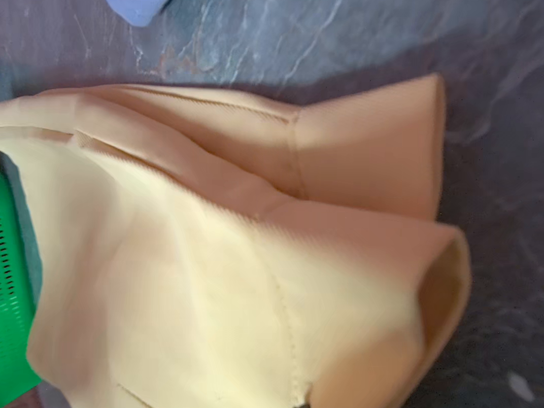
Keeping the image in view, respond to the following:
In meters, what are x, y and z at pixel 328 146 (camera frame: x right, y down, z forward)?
(0.015, -0.014, 0.091)

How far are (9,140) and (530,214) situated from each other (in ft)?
0.99

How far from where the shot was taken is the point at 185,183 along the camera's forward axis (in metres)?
0.11

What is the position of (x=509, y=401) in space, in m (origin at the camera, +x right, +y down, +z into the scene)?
(0.055, 0.043, 0.069)

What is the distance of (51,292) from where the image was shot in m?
0.25

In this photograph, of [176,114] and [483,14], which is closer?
[483,14]

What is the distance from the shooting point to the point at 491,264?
0.07 m

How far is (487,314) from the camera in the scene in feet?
0.23

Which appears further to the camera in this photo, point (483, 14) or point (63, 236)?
point (63, 236)

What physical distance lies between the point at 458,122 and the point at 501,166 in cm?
1.3

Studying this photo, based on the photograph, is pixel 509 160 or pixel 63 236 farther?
pixel 63 236

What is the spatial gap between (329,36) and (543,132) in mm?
56

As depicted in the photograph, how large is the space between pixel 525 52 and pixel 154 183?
0.11 m

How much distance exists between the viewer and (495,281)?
2.72 inches

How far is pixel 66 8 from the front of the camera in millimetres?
223

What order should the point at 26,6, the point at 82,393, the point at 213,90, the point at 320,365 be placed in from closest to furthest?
the point at 320,365 → the point at 213,90 → the point at 82,393 → the point at 26,6

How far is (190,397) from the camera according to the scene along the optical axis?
0.14 m

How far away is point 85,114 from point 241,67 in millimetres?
94

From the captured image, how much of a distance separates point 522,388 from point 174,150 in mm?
119

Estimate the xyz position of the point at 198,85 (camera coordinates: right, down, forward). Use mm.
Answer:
(-27, -41, 139)

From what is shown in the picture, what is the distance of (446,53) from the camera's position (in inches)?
2.80

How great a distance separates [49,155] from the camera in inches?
9.07

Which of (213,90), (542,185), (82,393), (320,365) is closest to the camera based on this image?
(542,185)
